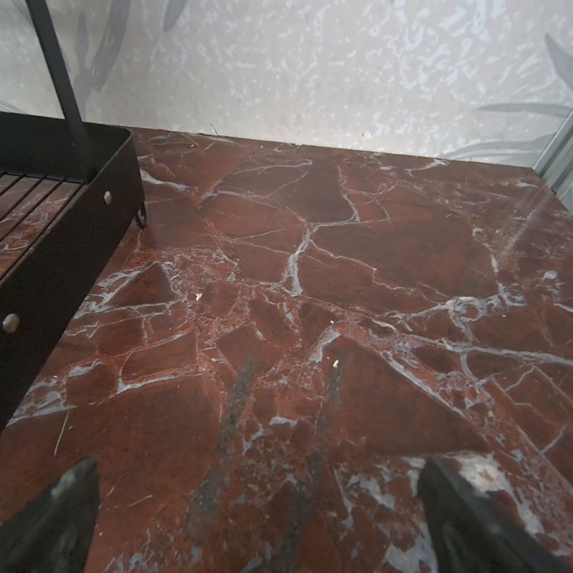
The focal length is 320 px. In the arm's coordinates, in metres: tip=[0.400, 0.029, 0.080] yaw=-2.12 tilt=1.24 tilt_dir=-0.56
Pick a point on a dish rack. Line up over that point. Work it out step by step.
Dish rack: pixel (47, 277)
Spot straight below the gripper: (250, 527)
Offset right in the image: about -0.110 m
Offset up in the image: about 0.089 m
Image right, in the arm's axes = (cos(yaw), sin(yaw)) = (cos(-2.12), sin(-2.12)) = (-0.522, -0.853)
Image up, in the arm's axes = (-sin(yaw), cos(yaw)) = (0.853, -0.522)
Move = offset right * image right + offset up * image up = -0.110 * (-0.522, -0.853) + 0.089 * (0.853, -0.522) = (0.133, 0.047) m
New position = tip + move = (0.400, 0.029) + (0.133, 0.047) = (0.533, 0.076) m
Distance to move = sqrt(0.133^2 + 0.047^2) = 0.141 m
Lined up to begin with (within 0.02 m)? 0.141 >= 0.02, so no
